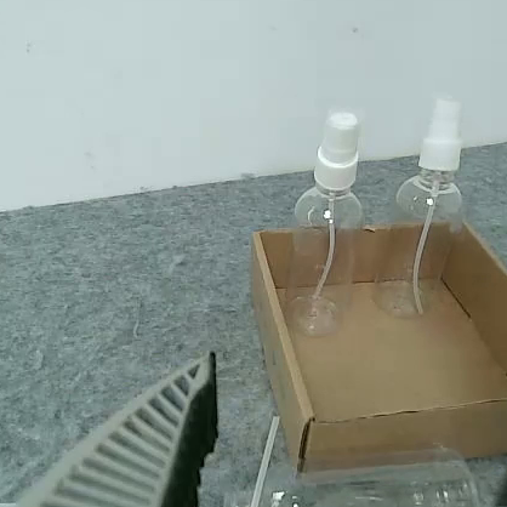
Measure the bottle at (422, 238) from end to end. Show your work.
True size ~ 15.9 cm
Endpoints: (403, 316), (456, 102)
Size in pixels = sqrt((456 - 403)**2 + (316 - 102)**2) = 220 px
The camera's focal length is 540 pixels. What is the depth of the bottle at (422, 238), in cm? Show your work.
Depth = focal length * true size / size in pixels = 540 * 15.9 / 220 = 39.0 cm
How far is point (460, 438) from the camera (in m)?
0.297
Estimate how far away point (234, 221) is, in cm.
50.3
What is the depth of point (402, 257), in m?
0.414
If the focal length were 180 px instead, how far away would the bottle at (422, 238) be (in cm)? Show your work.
Depth = focal length * true size / size in pixels = 180 * 15.9 / 220 = 13.0 cm
